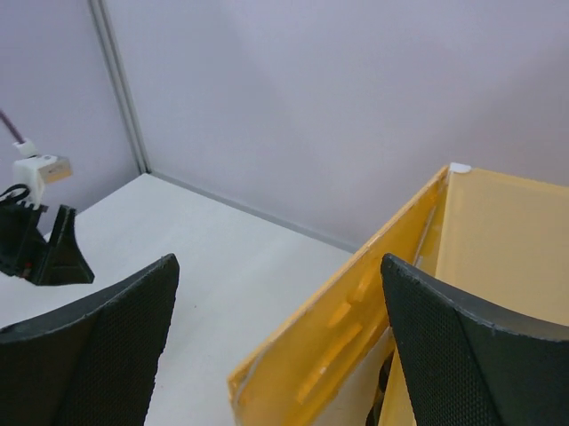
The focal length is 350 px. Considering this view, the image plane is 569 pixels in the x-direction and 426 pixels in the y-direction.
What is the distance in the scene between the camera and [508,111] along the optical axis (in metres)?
0.507

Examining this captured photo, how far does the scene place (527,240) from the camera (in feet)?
1.021

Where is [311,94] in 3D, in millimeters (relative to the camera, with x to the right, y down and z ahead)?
(54, -226, 653)

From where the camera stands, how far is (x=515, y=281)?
27.4 cm

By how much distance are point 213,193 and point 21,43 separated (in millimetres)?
517

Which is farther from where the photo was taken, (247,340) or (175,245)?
(175,245)

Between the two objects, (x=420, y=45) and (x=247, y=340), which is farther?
(x=247, y=340)

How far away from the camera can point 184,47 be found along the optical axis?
741 millimetres

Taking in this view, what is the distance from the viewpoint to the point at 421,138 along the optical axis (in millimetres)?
595

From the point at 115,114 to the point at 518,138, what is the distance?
36.42 inches

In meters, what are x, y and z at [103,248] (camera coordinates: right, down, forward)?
(-0.414, 0.079, 0.795)

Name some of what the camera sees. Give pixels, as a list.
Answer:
- door (329,346)

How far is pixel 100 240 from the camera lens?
0.813m

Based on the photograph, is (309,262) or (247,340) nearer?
(247,340)

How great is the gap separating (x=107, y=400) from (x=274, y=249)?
710 mm

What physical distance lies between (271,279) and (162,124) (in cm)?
51.5

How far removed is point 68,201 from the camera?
906mm

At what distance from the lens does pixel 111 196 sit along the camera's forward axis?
946mm
